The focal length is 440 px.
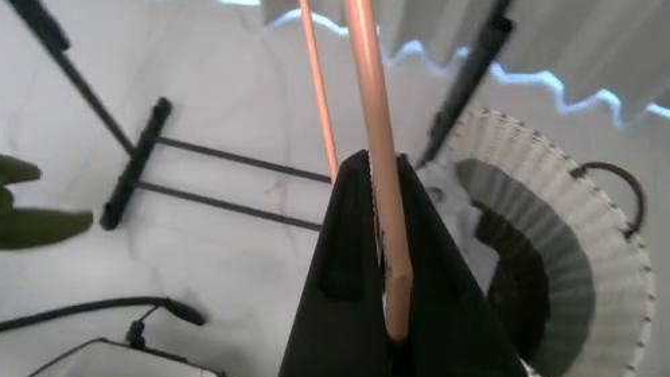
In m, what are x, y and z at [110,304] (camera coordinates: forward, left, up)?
(1.057, 0.544, -0.281)

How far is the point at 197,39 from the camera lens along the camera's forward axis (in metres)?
1.40

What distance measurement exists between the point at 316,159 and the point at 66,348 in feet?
2.52

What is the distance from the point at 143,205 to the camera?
1170 millimetres

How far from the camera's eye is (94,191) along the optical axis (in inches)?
46.23

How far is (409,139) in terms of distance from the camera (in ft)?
4.29

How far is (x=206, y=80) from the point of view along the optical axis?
1341 millimetres

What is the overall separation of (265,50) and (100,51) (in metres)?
0.52

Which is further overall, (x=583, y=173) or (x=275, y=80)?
(x=275, y=80)

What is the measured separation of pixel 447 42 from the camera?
4.318ft

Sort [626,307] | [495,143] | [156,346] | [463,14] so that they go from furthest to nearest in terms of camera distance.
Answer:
[463,14] → [156,346] → [495,143] → [626,307]

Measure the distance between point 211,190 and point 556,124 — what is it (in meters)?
1.07

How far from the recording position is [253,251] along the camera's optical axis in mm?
1143

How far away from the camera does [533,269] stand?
1.02m

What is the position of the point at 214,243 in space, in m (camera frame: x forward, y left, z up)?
(1.144, 0.316, -0.141)

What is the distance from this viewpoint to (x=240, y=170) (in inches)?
48.37

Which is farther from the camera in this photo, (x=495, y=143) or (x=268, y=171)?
(x=268, y=171)

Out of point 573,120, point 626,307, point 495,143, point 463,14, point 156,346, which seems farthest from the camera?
point 573,120

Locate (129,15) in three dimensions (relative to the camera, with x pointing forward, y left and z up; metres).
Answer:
(1.416, 0.680, 0.572)

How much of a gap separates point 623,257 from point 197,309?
3.010ft

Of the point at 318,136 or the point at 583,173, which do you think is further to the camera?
the point at 318,136

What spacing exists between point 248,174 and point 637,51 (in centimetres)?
113.8

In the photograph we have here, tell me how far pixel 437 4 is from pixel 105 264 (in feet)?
3.75
